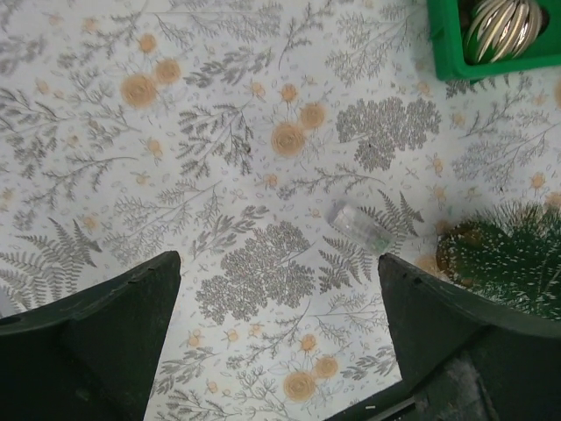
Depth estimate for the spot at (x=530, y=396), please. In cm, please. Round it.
~6 cm.
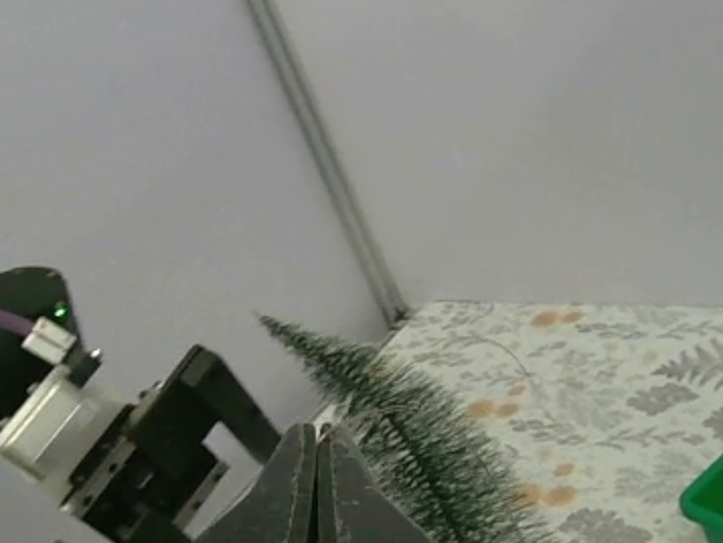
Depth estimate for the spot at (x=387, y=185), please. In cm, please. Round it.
~124 cm.
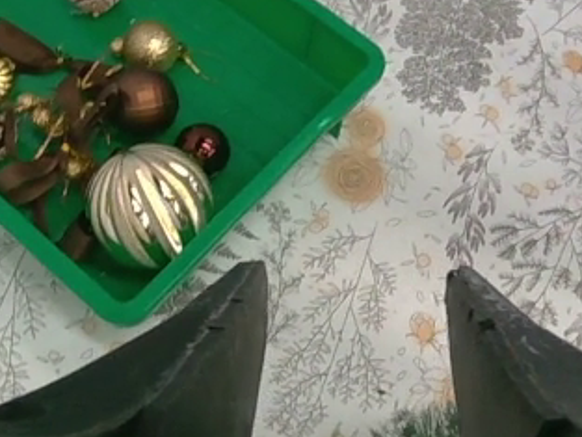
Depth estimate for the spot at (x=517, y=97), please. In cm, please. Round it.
~55 cm.
